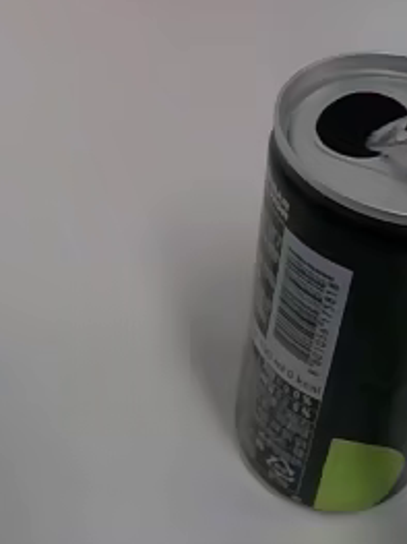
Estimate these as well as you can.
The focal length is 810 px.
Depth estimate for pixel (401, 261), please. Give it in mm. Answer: It's roughly 142 millimetres from the lens.
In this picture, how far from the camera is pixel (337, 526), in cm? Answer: Maybe 20.8 centimetres.
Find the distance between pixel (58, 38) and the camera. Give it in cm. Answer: 35.0 centimetres from the camera.
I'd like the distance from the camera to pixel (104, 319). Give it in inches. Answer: 9.6 inches.
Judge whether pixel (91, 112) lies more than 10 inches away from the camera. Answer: yep
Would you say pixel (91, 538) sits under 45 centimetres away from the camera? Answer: yep
